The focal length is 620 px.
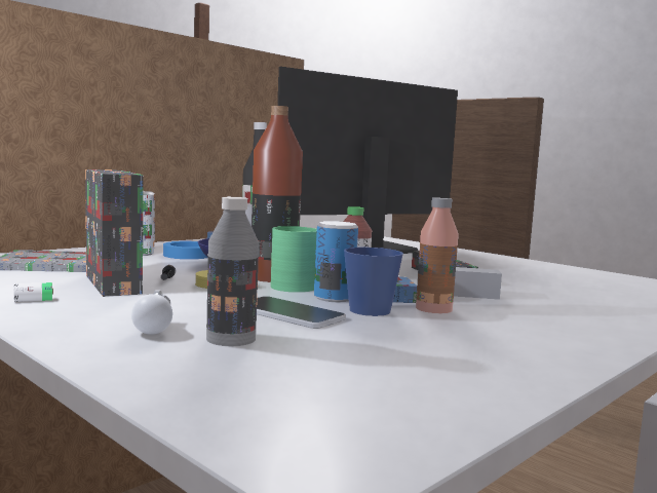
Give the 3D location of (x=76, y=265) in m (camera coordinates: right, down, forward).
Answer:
(-0.452, 0.034, 1.119)

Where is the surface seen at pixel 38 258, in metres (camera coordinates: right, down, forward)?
(-0.541, 0.022, 1.164)

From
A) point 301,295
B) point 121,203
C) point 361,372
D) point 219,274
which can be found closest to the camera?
point 361,372

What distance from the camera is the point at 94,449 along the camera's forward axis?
169.5cm

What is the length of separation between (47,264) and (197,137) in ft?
2.551

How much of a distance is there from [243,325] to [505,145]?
187.5 cm

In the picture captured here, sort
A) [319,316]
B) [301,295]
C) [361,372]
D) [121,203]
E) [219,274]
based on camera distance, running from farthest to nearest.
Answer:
1. [301,295]
2. [121,203]
3. [319,316]
4. [219,274]
5. [361,372]

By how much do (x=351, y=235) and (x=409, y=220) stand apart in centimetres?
177.3

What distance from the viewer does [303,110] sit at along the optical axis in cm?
141.8

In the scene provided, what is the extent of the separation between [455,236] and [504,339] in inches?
7.23

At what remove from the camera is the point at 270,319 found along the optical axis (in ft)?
2.822

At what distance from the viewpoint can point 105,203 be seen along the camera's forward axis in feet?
3.043

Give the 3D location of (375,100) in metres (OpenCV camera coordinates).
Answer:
(0.114, -0.356, 1.519)

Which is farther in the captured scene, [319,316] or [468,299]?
[468,299]

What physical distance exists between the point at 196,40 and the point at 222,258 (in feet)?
3.991

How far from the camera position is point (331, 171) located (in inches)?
58.30

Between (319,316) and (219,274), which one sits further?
(319,316)

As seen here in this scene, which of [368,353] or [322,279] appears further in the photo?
[322,279]

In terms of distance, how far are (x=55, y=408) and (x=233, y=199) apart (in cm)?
115.6

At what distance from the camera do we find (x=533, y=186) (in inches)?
92.02

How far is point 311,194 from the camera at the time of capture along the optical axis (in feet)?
4.795

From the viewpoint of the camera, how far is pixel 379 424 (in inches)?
21.15

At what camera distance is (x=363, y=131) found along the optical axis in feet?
4.969
